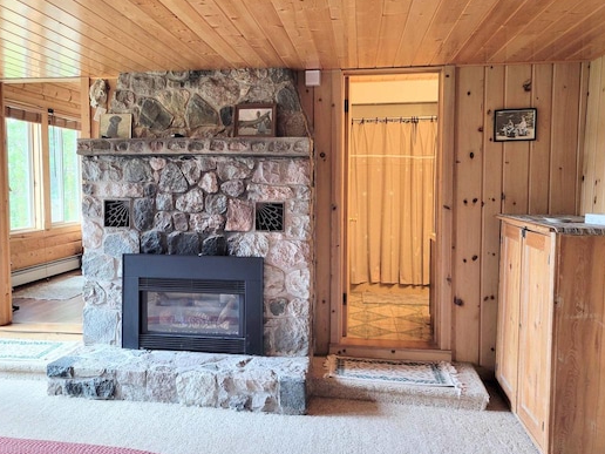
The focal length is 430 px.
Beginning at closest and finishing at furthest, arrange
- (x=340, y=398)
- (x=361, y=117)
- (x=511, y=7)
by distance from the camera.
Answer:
(x=511, y=7)
(x=340, y=398)
(x=361, y=117)

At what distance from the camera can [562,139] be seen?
116 inches

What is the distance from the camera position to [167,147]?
288 cm

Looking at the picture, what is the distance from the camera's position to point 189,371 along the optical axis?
2702 mm

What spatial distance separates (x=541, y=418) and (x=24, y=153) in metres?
5.60

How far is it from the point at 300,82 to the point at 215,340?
1925 mm

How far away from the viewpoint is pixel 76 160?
5.92 m

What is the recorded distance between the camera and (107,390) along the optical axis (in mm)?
2730

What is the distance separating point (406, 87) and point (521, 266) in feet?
8.86

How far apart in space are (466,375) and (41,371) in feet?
9.42

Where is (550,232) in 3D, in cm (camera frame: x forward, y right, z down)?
(217, 121, 3)

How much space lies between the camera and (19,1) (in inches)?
73.1

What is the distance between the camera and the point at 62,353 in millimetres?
3160

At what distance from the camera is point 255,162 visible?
9.64 ft

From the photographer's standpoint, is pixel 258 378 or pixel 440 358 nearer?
pixel 258 378

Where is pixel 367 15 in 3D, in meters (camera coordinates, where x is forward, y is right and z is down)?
(2.06, 0.31, -1.02)

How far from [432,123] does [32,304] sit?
4615 millimetres

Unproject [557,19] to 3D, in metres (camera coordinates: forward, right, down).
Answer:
(2.13, 1.25, -1.02)

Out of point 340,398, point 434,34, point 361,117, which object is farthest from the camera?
point 361,117

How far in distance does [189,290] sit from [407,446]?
5.38 ft

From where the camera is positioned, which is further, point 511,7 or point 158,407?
point 158,407

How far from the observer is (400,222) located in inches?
195

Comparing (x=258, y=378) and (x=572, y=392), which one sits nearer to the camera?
(x=572, y=392)
